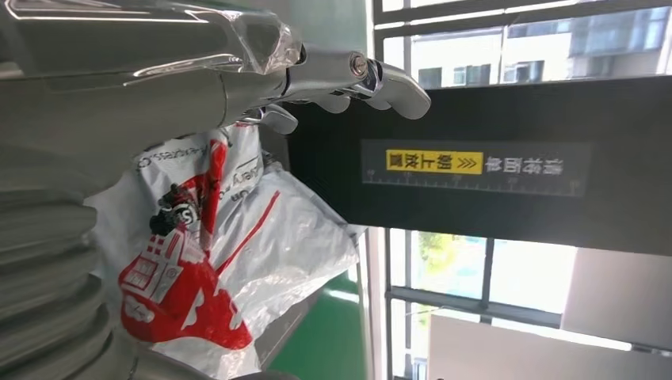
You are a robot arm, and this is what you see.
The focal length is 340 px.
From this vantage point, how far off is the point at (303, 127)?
39.1 cm
